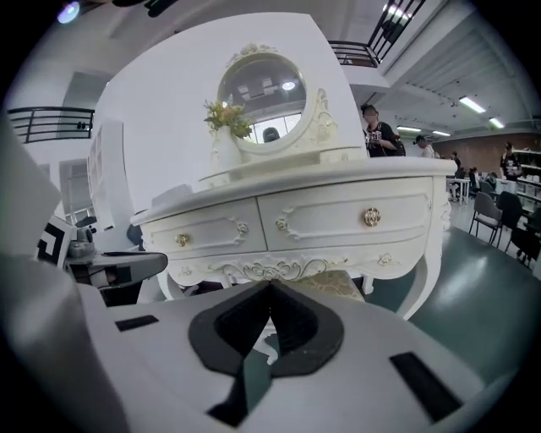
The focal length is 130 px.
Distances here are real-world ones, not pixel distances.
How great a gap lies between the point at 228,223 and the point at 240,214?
0.035 meters

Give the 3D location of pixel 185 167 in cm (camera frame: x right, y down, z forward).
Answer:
(-51.8, -31.9, 68.2)

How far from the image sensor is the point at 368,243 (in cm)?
20.6

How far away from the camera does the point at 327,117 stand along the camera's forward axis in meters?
0.456

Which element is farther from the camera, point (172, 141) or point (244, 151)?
point (172, 141)

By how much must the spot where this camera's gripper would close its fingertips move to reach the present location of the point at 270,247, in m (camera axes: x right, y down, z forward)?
(0.011, 0.006, 0.158)

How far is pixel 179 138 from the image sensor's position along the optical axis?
62.6cm

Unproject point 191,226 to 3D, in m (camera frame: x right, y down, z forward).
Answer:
(-0.182, 0.017, 0.273)

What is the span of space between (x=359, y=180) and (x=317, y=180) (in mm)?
73

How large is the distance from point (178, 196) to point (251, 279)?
2.447ft

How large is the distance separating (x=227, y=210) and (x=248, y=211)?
0.044m

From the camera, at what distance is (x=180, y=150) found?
0.651m

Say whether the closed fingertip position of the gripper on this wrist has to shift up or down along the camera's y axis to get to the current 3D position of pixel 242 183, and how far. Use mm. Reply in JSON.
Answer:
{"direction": "up", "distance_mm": 115}

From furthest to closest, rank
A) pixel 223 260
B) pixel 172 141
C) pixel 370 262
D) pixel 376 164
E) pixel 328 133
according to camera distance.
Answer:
pixel 172 141 → pixel 328 133 → pixel 223 260 → pixel 370 262 → pixel 376 164

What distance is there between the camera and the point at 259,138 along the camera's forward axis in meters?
0.557

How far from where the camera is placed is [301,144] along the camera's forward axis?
0.516 m

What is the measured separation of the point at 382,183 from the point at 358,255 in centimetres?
14.0

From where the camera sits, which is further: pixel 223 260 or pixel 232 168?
pixel 232 168

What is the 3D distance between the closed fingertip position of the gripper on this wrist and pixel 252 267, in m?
0.184

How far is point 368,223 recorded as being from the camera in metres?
0.189

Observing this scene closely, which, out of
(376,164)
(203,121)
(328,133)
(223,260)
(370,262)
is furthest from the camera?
(203,121)

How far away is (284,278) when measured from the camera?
0.889 feet

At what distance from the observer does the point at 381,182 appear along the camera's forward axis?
0.169m

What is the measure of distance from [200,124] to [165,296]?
2.973 ft

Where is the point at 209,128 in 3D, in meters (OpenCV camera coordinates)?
(-0.326, -0.496, 0.574)

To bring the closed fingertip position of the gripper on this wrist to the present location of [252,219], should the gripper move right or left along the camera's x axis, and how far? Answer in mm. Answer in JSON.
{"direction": "left", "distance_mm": 27}

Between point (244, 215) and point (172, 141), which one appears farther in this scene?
point (172, 141)
